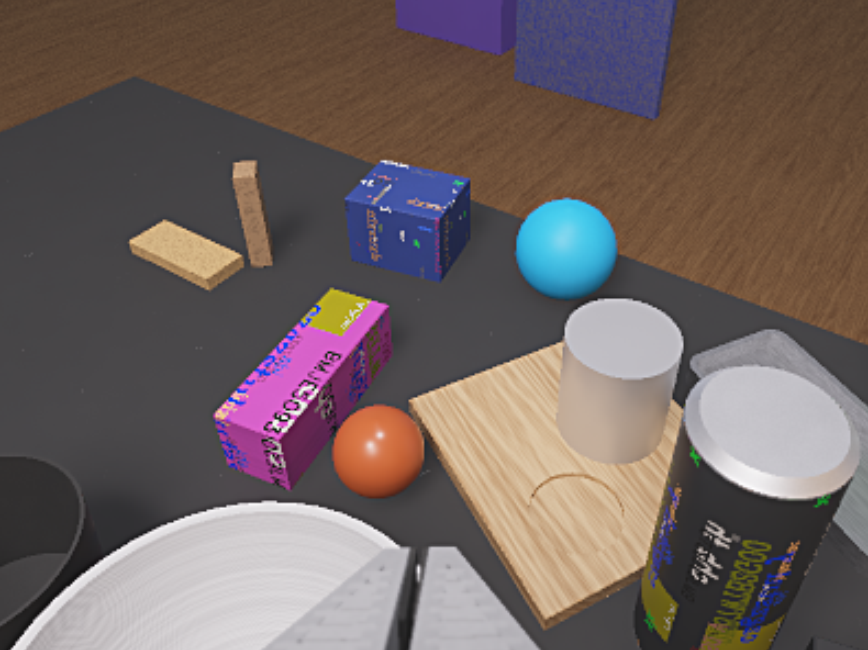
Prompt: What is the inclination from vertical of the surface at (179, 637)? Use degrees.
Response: Approx. 26 degrees

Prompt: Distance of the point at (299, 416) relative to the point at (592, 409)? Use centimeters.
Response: Approx. 14 centimetres

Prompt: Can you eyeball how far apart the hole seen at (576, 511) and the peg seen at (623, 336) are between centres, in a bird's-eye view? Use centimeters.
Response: Approx. 6 centimetres

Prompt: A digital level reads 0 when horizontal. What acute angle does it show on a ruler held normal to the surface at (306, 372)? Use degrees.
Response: Approx. 90 degrees

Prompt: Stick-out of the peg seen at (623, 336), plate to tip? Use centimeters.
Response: Approx. 6 centimetres

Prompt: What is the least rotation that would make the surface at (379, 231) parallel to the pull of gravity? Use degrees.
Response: Approx. 0 degrees

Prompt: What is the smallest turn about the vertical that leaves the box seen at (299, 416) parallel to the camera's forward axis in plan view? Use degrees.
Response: Approx. 28 degrees

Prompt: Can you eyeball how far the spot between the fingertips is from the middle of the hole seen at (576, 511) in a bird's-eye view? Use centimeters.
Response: Approx. 16 centimetres

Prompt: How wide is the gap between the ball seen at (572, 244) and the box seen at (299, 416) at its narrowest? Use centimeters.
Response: Approx. 9 centimetres

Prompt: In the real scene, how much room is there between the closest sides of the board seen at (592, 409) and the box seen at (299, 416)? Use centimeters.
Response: Approx. 3 centimetres

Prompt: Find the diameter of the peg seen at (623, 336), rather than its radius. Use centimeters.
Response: Approx. 5 centimetres

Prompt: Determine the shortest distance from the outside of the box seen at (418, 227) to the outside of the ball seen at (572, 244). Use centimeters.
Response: Approx. 4 centimetres

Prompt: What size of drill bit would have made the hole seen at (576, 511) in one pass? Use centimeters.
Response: Approx. 4 centimetres

